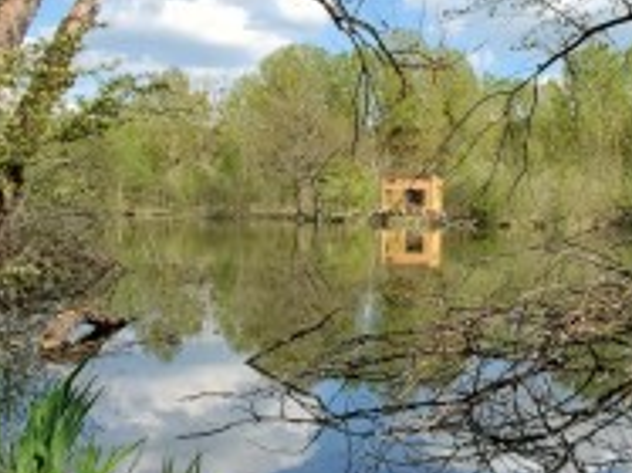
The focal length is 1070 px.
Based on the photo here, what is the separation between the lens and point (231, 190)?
1971 inches

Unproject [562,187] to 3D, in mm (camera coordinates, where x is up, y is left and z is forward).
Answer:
(1115, -5663, 23918)

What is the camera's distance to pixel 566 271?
6.96 metres

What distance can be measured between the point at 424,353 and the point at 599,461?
131cm

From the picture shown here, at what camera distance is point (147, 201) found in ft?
166

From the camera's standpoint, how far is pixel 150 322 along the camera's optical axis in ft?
47.8

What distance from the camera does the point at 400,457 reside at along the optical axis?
6812 millimetres

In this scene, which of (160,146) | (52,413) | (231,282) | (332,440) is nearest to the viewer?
(52,413)

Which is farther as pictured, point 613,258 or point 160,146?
point 160,146

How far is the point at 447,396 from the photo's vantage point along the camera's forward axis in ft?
21.9

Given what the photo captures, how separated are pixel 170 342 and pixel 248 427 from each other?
489 centimetres

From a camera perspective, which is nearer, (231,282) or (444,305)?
(444,305)

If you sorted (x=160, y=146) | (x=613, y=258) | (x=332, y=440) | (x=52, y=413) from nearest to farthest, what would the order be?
(x=52, y=413)
(x=613, y=258)
(x=332, y=440)
(x=160, y=146)

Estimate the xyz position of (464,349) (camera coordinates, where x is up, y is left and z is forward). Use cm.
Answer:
(-62, -82, 582)

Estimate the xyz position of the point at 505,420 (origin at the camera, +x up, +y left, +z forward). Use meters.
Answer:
(-1.08, -1.12, 6.22)

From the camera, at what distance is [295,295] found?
1572 centimetres

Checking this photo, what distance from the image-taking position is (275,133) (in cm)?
4152

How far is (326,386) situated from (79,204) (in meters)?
6.62

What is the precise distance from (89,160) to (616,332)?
19.1 ft

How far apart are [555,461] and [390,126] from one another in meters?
2.76

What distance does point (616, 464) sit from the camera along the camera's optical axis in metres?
6.19

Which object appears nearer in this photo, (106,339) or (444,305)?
(444,305)

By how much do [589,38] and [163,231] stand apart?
3421cm
